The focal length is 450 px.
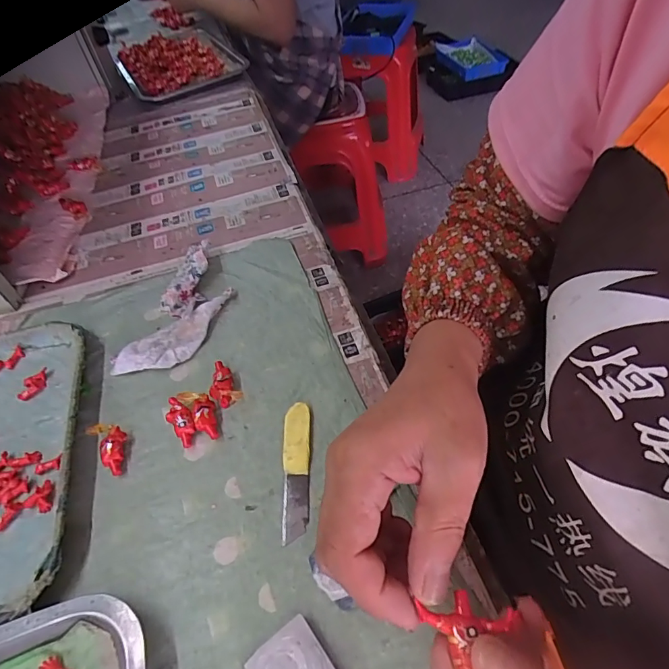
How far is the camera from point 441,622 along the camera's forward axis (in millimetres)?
208

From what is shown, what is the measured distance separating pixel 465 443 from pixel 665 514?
10.6cm

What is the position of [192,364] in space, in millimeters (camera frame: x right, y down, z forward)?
(-129, 27, 409)

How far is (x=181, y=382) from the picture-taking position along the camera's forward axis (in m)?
0.401

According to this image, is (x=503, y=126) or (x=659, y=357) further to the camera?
(x=503, y=126)

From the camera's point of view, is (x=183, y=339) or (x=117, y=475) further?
(x=183, y=339)

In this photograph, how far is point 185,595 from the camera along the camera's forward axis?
0.960ft

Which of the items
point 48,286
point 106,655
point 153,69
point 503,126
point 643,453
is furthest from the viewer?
point 153,69

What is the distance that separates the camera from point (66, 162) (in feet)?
2.133

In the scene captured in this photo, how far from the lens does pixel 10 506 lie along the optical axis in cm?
33.1

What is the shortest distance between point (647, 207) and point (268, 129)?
0.590 metres

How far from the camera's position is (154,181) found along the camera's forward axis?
0.621 meters

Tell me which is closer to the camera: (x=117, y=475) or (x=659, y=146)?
(x=659, y=146)

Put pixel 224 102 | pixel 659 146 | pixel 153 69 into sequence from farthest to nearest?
pixel 153 69 > pixel 224 102 > pixel 659 146

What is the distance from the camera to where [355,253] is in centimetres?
148.0

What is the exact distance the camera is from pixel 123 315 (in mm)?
457

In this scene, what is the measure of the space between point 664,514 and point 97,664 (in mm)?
327

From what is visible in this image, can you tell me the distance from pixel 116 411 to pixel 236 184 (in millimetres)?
339

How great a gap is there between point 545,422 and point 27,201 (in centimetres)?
64.9

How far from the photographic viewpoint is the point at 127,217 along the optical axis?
1.888ft

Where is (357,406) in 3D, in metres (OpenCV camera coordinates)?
(0.019, 0.059, 0.366)

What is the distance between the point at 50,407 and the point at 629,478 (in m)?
0.431

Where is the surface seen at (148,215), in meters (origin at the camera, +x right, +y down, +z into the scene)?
(-0.237, -0.151, 0.571)
